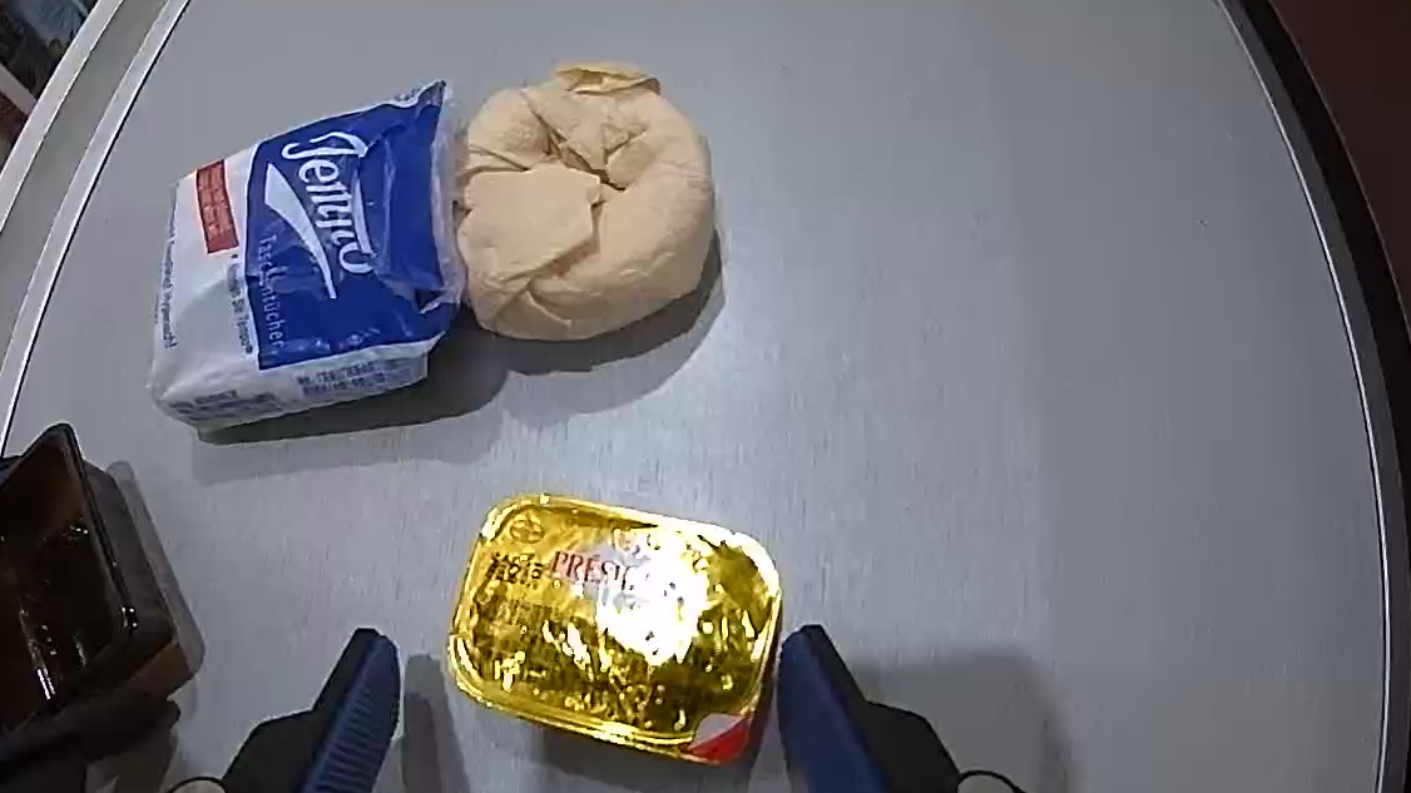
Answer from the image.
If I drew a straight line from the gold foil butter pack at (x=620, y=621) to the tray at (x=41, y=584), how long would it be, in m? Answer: about 0.125 metres
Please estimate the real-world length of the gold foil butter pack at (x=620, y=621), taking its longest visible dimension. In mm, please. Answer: about 49 millimetres
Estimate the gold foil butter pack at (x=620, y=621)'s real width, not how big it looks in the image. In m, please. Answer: about 0.034 metres
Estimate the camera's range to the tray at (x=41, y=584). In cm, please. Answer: about 13.3 centimetres
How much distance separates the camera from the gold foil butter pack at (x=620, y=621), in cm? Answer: about 10.8 centimetres
